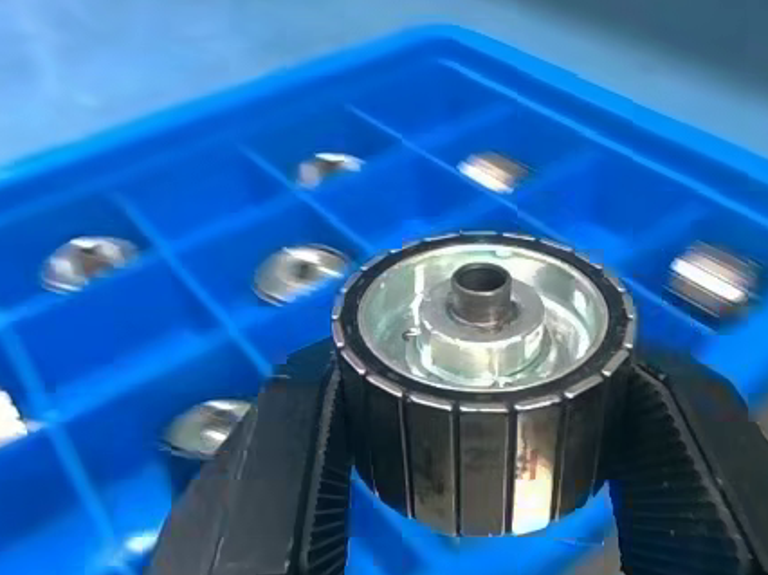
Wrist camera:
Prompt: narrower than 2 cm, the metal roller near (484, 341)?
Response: no

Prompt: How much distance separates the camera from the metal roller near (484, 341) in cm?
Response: The metal roller near (484, 341) is at a depth of 7.9 cm.

